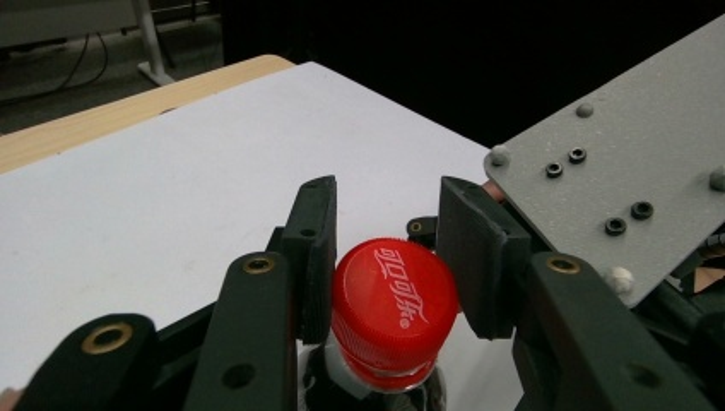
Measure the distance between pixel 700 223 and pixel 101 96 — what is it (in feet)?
6.358

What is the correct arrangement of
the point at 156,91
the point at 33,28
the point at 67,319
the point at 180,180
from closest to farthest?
the point at 67,319, the point at 180,180, the point at 156,91, the point at 33,28

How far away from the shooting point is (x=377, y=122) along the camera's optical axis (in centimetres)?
52.1

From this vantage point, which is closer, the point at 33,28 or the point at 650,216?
the point at 650,216

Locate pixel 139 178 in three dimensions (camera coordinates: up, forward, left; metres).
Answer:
(0.028, 0.378, 0.229)

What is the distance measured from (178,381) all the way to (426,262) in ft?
0.200

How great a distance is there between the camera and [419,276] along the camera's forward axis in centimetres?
9.4

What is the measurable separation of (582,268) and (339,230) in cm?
30.9

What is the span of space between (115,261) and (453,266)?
31.6cm

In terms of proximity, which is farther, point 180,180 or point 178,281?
point 180,180

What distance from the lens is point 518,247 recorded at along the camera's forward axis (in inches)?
3.10

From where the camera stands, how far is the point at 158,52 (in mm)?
1601

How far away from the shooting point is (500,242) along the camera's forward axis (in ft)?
0.258

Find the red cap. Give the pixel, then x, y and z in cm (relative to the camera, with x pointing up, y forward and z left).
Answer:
(394, 312), at (-2.5, 8.7, -0.7)

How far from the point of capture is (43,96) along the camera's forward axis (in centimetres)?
149.0

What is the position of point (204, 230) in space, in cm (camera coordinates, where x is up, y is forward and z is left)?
(-2.3, 34.8, 14.9)

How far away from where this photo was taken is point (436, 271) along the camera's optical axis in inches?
3.77

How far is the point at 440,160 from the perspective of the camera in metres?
0.483
